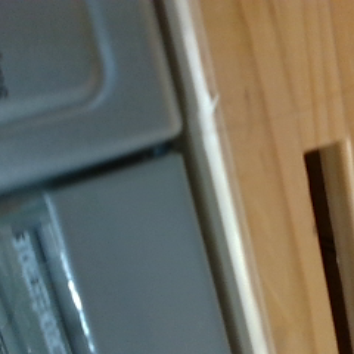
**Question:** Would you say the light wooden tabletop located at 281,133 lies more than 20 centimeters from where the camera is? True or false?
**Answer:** False.

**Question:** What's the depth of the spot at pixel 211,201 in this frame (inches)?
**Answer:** 3.1 inches.

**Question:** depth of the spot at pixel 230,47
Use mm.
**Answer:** 74 millimeters.

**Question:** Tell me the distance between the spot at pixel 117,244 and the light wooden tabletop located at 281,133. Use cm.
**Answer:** 3.4 centimeters.

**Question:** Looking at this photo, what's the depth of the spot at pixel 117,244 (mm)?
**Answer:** 73 millimeters.

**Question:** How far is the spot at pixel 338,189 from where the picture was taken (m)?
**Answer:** 0.090 meters.

